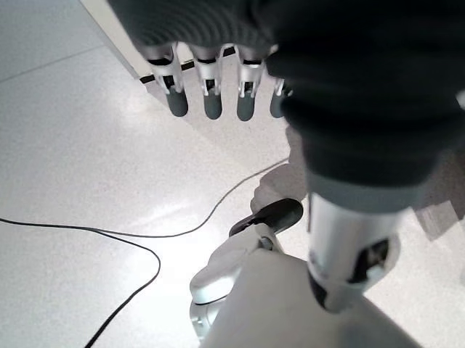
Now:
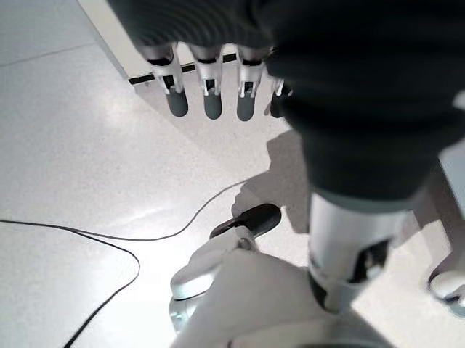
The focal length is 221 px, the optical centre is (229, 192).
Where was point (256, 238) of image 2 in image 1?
[278, 235]
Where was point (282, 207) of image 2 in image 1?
[304, 202]
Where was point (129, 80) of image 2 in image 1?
[140, 79]
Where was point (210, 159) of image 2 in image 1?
[225, 154]
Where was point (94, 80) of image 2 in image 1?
[108, 82]
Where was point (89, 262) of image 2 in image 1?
[113, 261]
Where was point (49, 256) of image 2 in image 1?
[77, 256]
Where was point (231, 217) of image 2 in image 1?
[250, 213]
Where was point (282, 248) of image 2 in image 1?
[304, 244]
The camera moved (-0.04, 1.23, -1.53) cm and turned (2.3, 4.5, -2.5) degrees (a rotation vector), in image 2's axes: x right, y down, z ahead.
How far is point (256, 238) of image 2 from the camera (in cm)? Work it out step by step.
Match in image 1: (278, 235)
Lens distortion: small
With the camera's turn undone = (278, 235) rotated by (-2.3, -4.5, 2.5) degrees = (258, 245)
Shift in y = 245 − 238 = 7 px, too small to triangulate
Depth by eye ≈ 57.4 cm
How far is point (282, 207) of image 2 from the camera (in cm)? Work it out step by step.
Match in image 1: (304, 202)
Lens distortion: small
With the camera's turn undone = (304, 202) rotated by (-2.3, -4.5, 2.5) degrees = (285, 213)
Shift in y = 213 − 207 = 6 px, too small to triangulate
Depth by eye ≈ 58.9 cm
